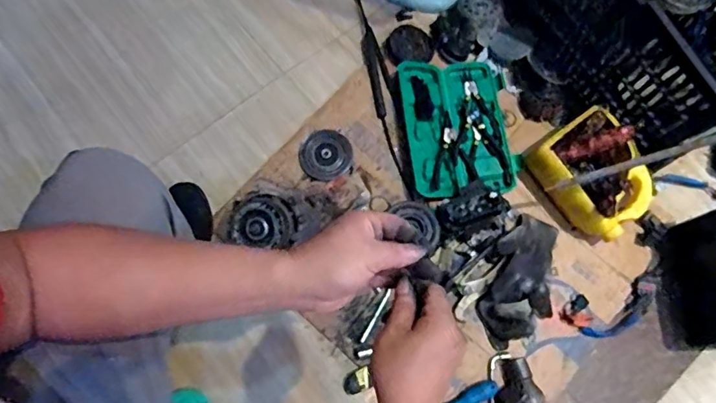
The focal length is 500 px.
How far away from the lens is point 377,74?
106.3 centimetres

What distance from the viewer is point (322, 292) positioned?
1.359 feet

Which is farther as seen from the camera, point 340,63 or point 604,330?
point 340,63

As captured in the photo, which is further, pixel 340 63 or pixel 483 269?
pixel 340 63

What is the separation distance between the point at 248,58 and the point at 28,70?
1.518 ft

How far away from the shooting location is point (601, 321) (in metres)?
0.938

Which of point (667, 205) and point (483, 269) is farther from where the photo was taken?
point (667, 205)

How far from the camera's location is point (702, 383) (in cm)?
93.4

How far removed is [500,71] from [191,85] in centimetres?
66.8

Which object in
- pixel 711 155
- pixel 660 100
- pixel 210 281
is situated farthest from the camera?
pixel 711 155

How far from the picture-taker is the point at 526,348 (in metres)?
0.923

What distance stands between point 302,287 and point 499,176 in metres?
0.688

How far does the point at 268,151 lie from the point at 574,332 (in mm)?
682

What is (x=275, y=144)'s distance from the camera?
1003mm

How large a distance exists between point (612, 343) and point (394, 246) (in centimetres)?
70.9

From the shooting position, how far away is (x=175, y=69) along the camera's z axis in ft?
3.546

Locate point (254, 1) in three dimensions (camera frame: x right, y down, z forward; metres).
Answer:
(-0.227, -0.440, 1.095)

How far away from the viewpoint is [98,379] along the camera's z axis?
48.1 cm

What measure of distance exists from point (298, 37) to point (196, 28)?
0.225 m

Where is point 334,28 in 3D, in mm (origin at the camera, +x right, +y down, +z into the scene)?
(-51, -375, 1083)

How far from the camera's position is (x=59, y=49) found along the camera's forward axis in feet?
3.516

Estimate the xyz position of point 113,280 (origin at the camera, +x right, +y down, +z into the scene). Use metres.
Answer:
(-0.191, 0.062, 0.389)

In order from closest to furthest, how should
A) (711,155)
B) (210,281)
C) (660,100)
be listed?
(210,281), (660,100), (711,155)
